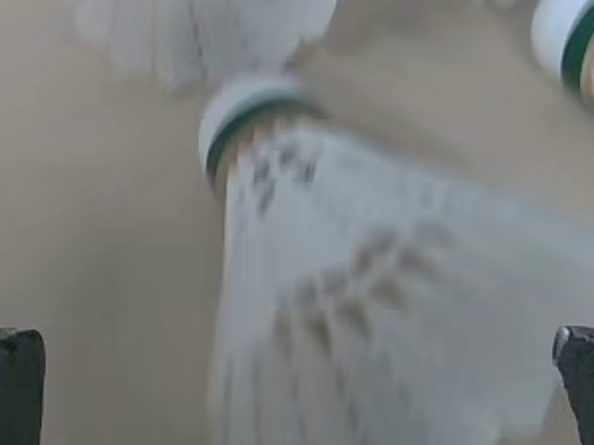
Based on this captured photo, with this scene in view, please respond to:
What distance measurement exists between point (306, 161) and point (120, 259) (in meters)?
0.038

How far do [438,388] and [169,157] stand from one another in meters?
0.071

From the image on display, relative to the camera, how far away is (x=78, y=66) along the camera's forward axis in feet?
0.549

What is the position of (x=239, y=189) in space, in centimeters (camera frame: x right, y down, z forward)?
(-1.0, -0.5, 13.4)

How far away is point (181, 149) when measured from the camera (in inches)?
6.12

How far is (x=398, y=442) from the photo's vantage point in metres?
0.114

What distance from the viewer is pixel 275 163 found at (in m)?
0.134

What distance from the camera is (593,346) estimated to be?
0.096m

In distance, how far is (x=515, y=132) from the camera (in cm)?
16.1

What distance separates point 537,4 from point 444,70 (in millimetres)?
27

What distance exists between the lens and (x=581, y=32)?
0.158 meters

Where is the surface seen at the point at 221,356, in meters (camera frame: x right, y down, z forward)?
(-0.012, 0.022, 0.125)

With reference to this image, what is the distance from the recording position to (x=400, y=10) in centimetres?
18.0

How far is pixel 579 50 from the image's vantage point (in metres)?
0.159

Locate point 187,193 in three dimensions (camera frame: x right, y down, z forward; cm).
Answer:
(-2.1, -0.5, 15.0)
